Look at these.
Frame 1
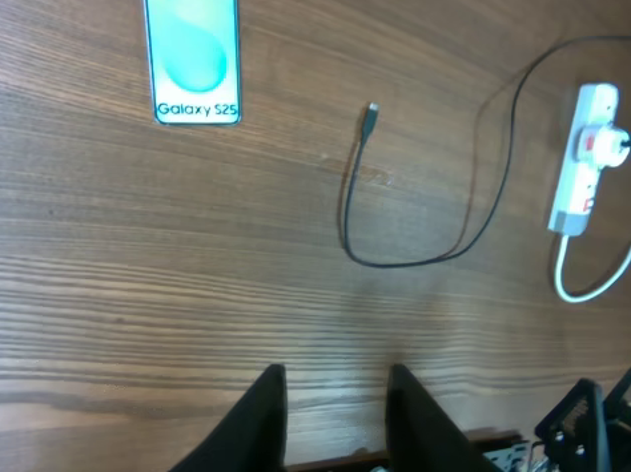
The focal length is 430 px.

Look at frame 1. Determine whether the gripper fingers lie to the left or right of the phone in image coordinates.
right
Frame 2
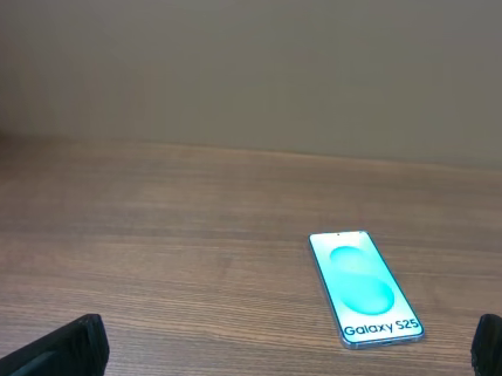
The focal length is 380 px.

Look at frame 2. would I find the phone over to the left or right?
right
